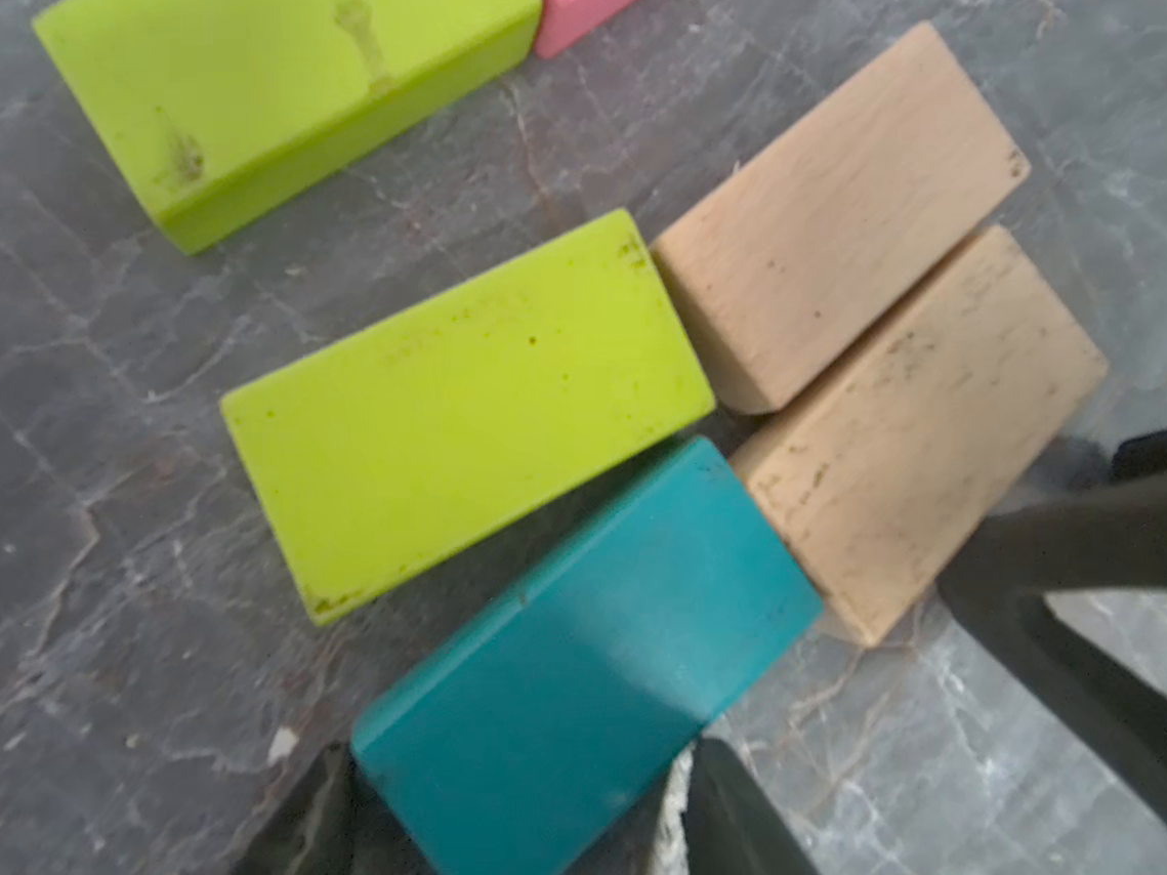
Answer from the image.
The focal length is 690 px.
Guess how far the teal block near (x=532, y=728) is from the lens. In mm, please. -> 86 millimetres
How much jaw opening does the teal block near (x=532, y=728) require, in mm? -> 30 millimetres
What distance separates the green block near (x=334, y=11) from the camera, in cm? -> 9.2 centimetres
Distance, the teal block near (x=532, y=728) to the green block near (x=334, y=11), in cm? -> 9.1 centimetres
